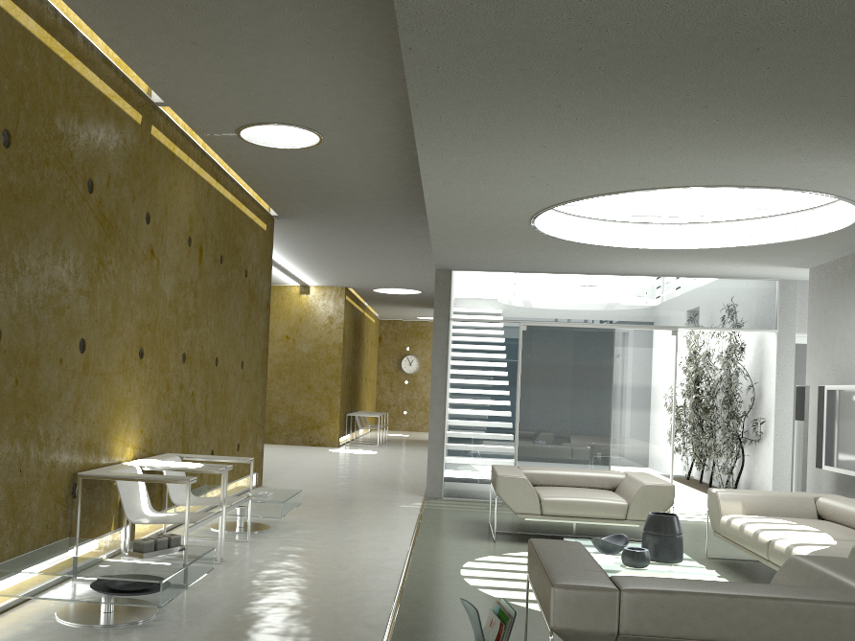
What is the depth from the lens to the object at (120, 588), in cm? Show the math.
Edge pixels: (90, 586), (160, 589)
True size across the line of sight ≈ 35.7 cm
Size in the image = √((160 − 90)² + (589 − 586)²) = 70 px
Focal length ≈ 850 px
Distance from the camera = focal length × true size / size in the image = 850 × 35.7 / 70 = 433.5 cm
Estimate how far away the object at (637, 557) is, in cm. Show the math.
Edge pixels: (621, 557), (650, 558)
True size across the line of sight ≈ 18.7 cm
Size in the image = √((650 − 621)² + (558 − 557)²) = 29 px
Distance from the camera = focal length × true size / size in the image = 850 × 18.7 / 29 = 548.1 cm
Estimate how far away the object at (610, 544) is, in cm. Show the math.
Edge pixels: (593, 545), (628, 539)
True size across the line of sight ≈ 24.4 cm
Size in the image = √((628 − 593)² + (545 − 539)²) = 36 px
Distance from the camera = focal length × true size / size in the image = 850 × 24.4 / 36 = 576.1 cm
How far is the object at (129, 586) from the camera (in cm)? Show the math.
Edge pixels: (107, 586), (159, 588)
True size across the line of sight ≈ 26.5 cm
Size in the image = √((159 − 107)² + (588 − 586)²) = 52 px
Distance from the camera = focal length × true size / size in the image = 850 × 26.5 / 52 = 433.2 cm
